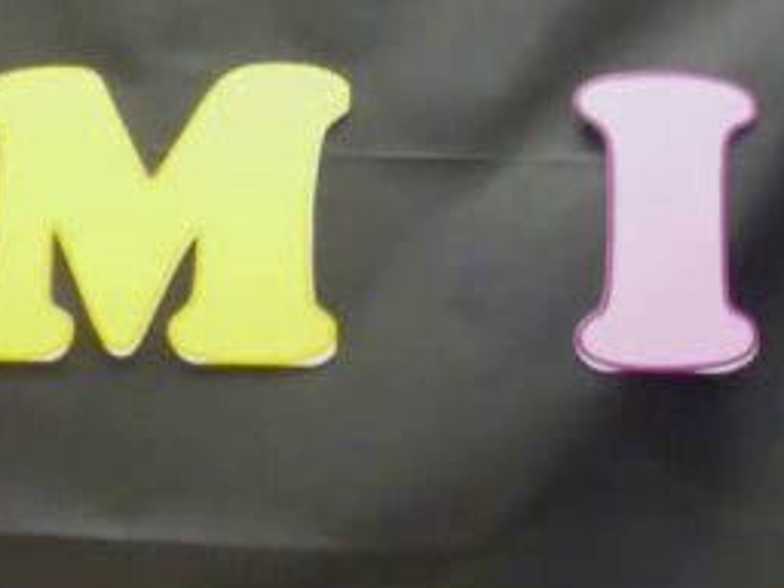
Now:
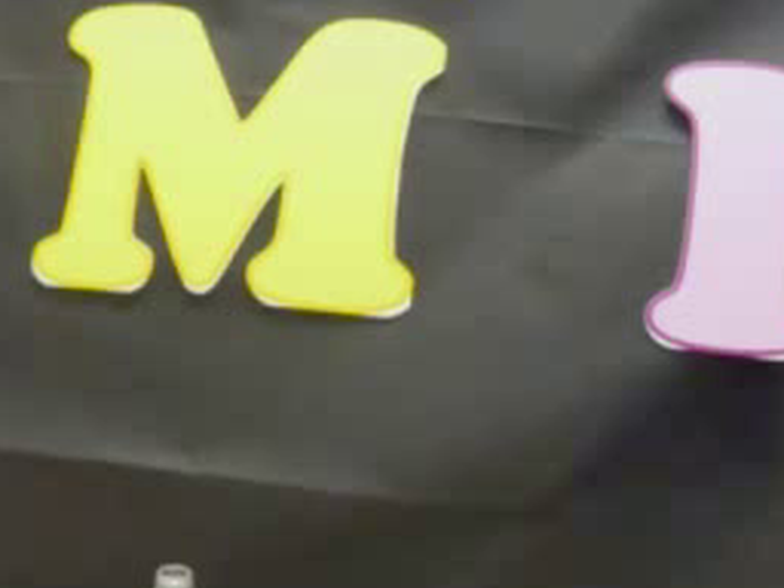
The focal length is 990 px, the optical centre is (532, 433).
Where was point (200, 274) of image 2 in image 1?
[121, 335]
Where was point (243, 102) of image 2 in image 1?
[150, 158]
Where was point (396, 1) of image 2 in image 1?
[296, 42]
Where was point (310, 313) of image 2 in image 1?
[235, 367]
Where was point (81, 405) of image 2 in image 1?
[15, 478]
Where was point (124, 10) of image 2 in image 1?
[25, 74]
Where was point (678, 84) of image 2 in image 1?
[587, 101]
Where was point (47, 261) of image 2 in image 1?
out of view
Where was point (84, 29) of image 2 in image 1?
out of view
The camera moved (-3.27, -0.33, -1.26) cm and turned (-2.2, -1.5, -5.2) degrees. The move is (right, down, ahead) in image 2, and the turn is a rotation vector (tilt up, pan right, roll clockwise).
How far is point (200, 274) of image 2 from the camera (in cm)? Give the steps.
Same point in image 1: (121, 335)
Lens distortion: too large to triangulate
Depth ≈ 82.4 cm
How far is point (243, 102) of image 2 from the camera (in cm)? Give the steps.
Same point in image 1: (150, 158)
Lens distortion: too large to triangulate
Depth ≈ 80.2 cm
